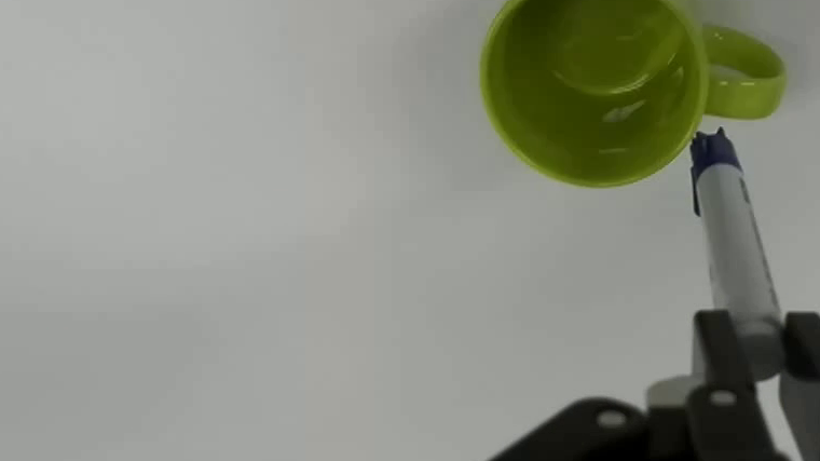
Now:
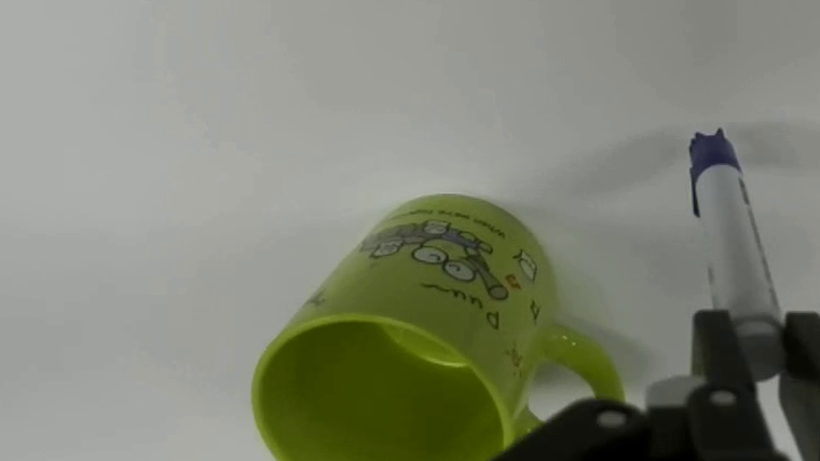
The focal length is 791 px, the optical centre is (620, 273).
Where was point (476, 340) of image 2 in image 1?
out of view
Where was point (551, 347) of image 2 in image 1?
[703, 42]
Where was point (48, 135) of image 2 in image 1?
out of view
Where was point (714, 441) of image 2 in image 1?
on the gripper
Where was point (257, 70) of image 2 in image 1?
out of view
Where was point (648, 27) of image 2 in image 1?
out of view
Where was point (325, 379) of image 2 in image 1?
[520, 88]
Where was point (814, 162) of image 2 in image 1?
out of view
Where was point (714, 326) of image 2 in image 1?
on the gripper
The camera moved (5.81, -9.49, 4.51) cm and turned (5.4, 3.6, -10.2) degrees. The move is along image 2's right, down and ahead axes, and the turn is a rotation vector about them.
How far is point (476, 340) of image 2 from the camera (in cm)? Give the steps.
Match in image 1: out of view, so can't triangulate
Depth: about 25.0 cm
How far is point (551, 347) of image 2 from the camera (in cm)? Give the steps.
Match in image 1: (703, 42)
Lens distortion: small
Corrected for the turn = (703, 42) rotated by (-5.4, -3.6, 10.2) degrees = (684, 135)
Disparity in y = 135 - 347 = -212 px
Pixels from centre = 135 - 273 = -138 px
Depth = (focal length * move down - pixels from centre * move ahead) / disparity = (791 * (-9.49) - (-138) * 4.51) / (-212) = (-7506.59 - (-622.38)) / (-212) = -6884.21 / (-212) = 32.5 cm
